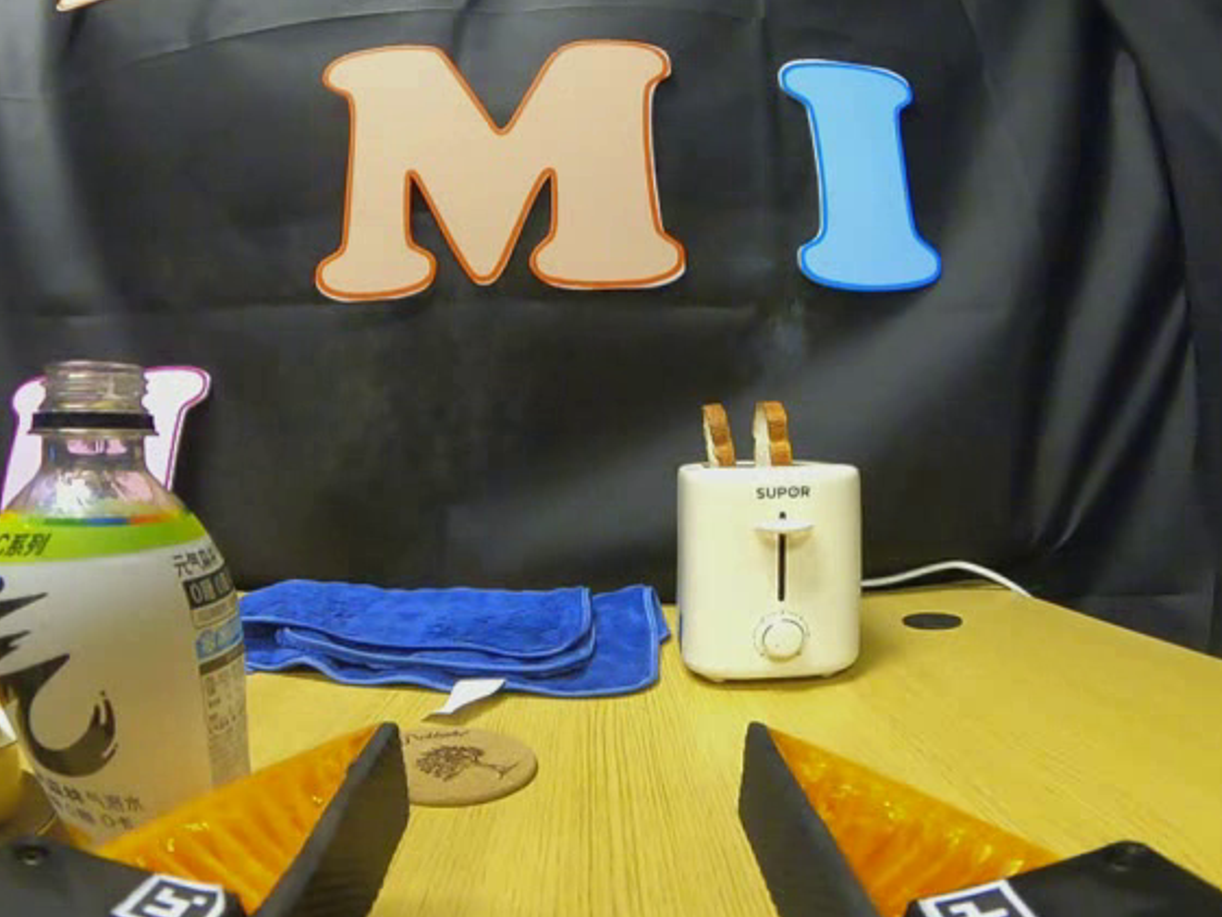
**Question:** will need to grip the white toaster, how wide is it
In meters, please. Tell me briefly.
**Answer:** Close to 0.126 m.

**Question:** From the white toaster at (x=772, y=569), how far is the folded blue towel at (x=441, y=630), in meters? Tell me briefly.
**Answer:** 0.267 m or so.

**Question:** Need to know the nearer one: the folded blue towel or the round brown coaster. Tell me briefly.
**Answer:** The round brown coaster is closest.

